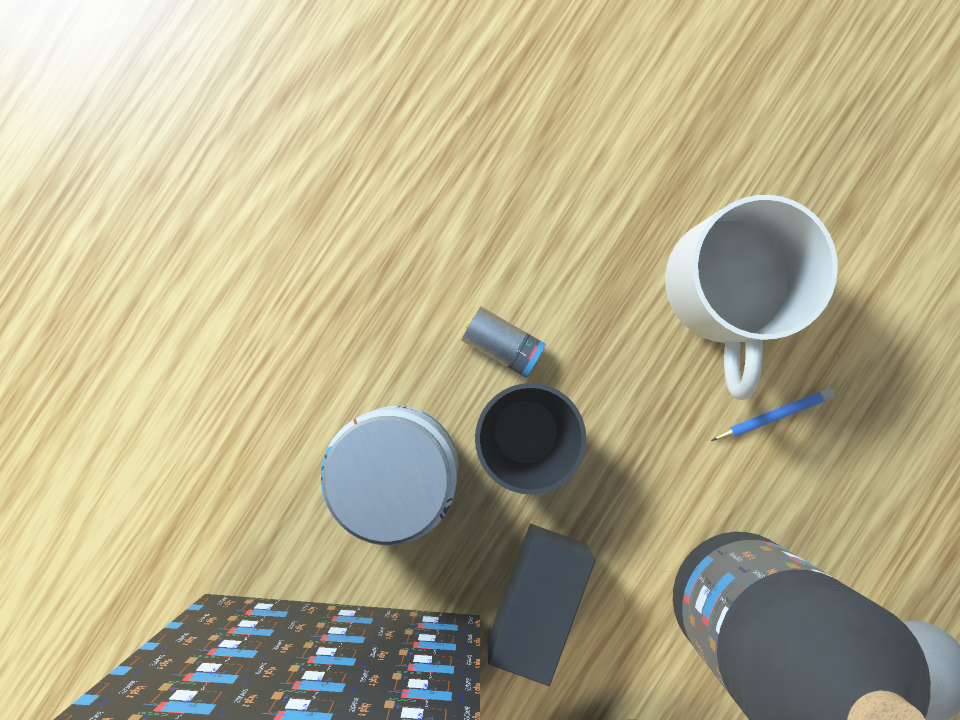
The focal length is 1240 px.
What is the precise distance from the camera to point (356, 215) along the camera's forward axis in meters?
0.829

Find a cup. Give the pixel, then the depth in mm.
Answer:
(530, 438), 824 mm

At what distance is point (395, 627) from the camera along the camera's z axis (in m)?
0.768

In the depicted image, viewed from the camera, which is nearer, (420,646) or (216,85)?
(420,646)

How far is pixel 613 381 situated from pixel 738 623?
0.745 feet

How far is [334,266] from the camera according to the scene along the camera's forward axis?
829 millimetres

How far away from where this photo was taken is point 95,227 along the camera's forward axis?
2.719ft

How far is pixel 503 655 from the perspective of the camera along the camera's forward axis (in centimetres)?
75.9

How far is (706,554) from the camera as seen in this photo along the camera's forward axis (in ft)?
2.600

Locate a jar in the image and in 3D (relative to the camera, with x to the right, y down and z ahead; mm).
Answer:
(390,475), at (-53, 68, 727)

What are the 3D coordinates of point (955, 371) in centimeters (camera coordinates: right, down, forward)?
(31.8, 0.8, 82.8)

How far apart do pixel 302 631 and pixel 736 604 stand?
25.6cm

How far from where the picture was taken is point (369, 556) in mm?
828

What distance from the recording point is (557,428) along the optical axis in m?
0.821

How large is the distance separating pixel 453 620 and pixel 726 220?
0.318 metres

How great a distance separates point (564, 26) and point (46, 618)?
526 millimetres

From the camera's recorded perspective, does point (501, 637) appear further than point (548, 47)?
No

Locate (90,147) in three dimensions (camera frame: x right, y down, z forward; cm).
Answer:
(-26.1, -14.2, 82.9)

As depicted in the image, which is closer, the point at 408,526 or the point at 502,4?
the point at 408,526
